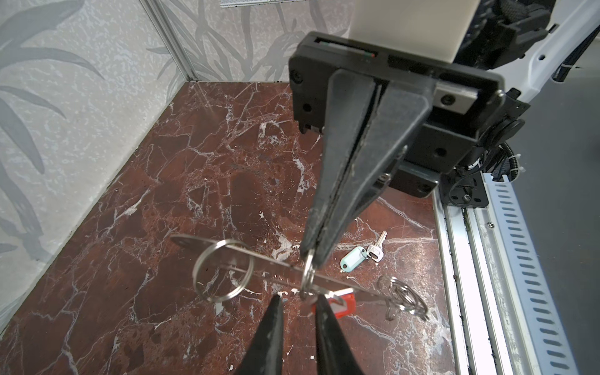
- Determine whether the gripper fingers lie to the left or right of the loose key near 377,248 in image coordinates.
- left
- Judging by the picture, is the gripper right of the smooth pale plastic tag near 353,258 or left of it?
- left
